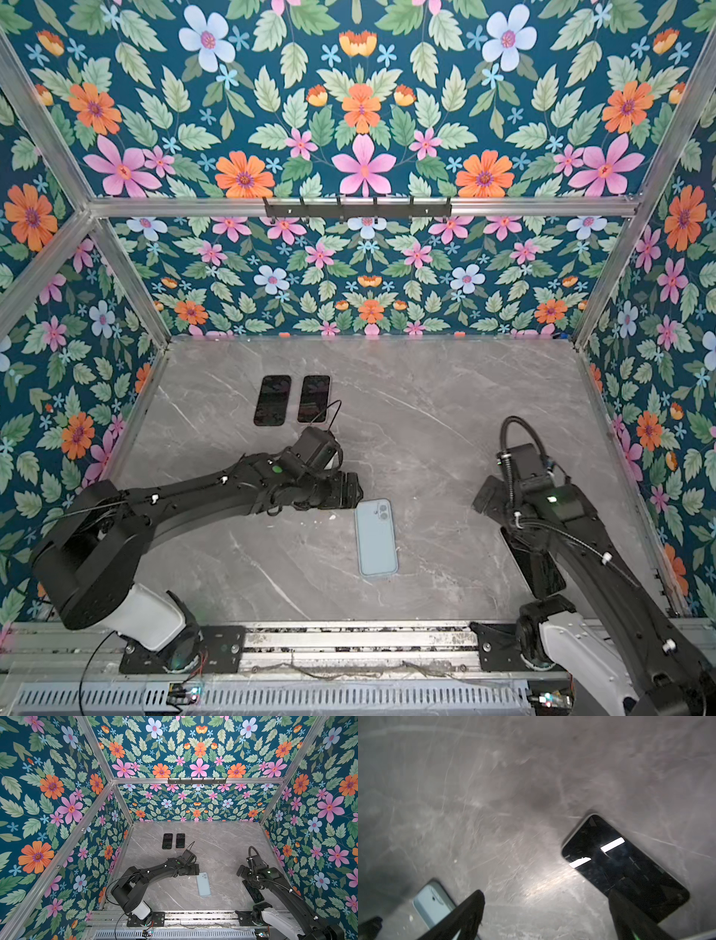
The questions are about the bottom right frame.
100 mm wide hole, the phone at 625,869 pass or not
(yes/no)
yes
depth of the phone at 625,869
about 156 mm
